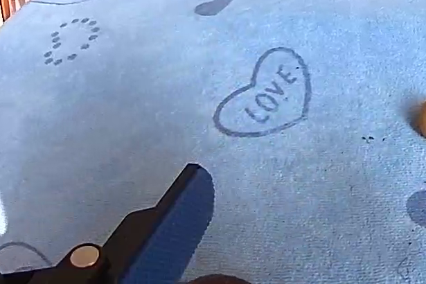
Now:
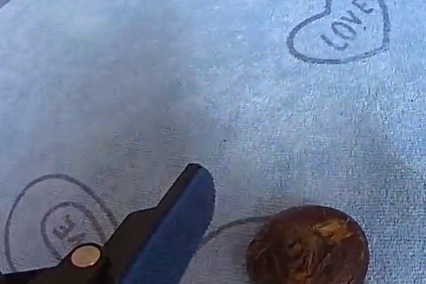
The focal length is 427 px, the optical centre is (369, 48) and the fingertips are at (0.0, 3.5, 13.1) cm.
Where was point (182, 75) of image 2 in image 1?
[122, 150]
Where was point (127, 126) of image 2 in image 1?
[75, 200]
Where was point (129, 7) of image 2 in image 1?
[78, 84]
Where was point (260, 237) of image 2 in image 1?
out of view
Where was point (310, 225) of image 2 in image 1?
out of view
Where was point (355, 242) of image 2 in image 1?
out of view
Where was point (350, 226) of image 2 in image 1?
out of view
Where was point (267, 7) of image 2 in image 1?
[198, 81]
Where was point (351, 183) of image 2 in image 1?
[262, 252]
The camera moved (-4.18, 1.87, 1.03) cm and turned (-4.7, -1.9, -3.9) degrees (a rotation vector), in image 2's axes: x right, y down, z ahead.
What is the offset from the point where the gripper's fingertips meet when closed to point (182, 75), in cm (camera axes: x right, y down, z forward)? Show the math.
In image 1: (122, 150)
Lens distortion: too large to triangulate
Depth by eye ≈ 21.4 cm
Right of the camera ≈ -10.1 cm
Down from the camera ≈ 1.5 cm
Offset = (right, down, depth) − fingertips = (-10.1, 1.5, 21.4) − (0.0, 3.5, 13.1) = (-10.1, -2.0, 8.3) cm
Between the fingers? no
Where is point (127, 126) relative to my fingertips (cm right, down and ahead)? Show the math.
In image 1: (75, 200)
Lens distortion: too large to triangulate
Depth by eye ≈ 18.4 cm
Right of the camera ≈ -11.9 cm
Down from the camera ≈ 3.9 cm
Offset = (right, down, depth) − fingertips = (-11.9, 3.9, 18.4) − (0.0, 3.5, 13.1) = (-11.9, 0.4, 5.3) cm
Between the fingers? no
